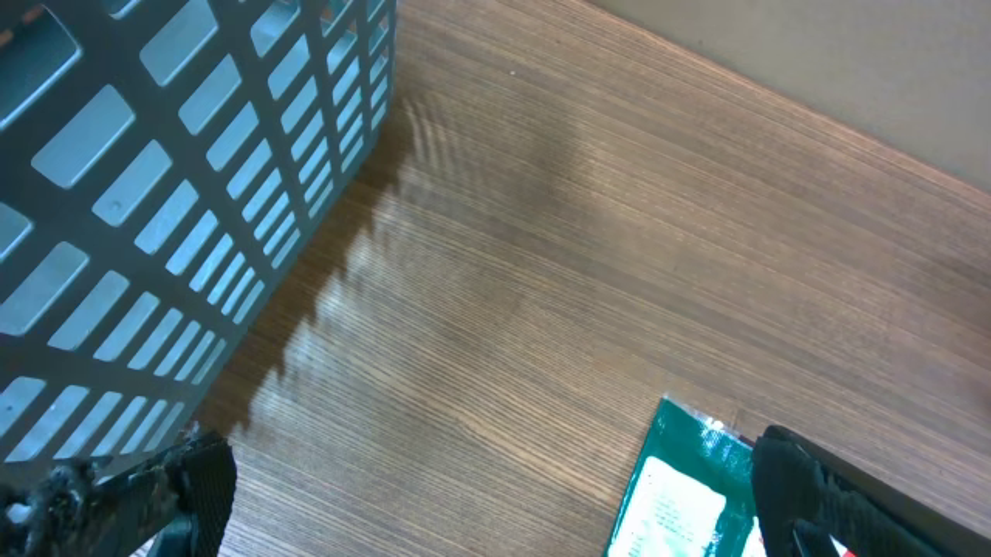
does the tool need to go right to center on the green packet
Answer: yes
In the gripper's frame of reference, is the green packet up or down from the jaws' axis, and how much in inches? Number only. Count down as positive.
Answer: +7.3
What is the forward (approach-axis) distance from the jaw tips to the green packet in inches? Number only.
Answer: 5.5
